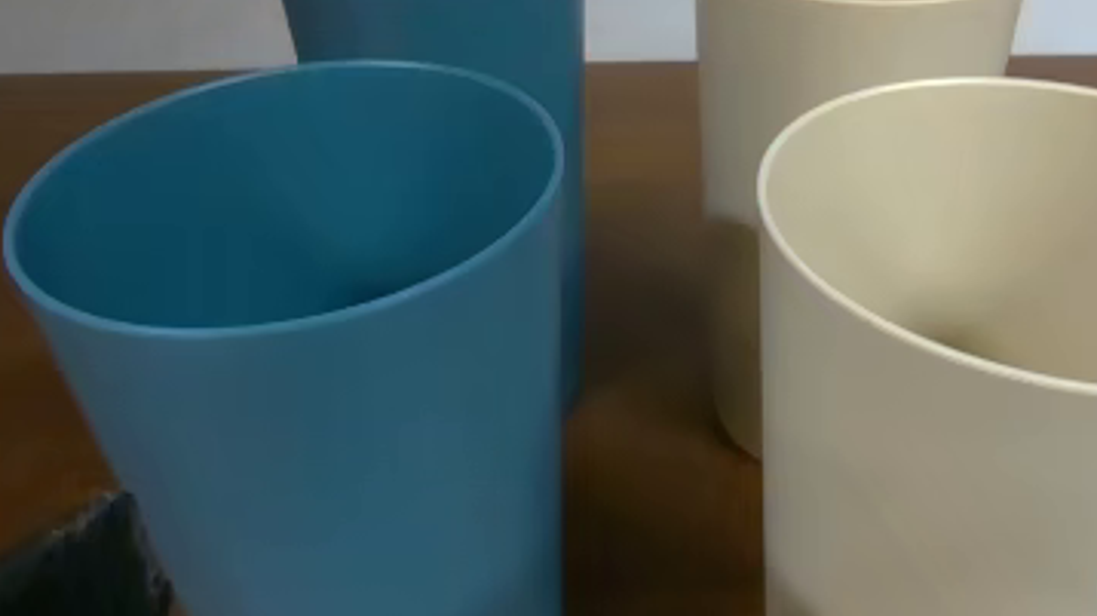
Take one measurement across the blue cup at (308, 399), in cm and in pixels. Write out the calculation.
Physical size ~ 7.4 cm
Edge pixels: (77, 398), (558, 401)
Apparent size = sqrt((558 - 77)**2 + (401 - 398)**2) = 481 px
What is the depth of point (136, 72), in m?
0.638
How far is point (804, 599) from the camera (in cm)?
17.1
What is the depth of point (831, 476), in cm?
14.6
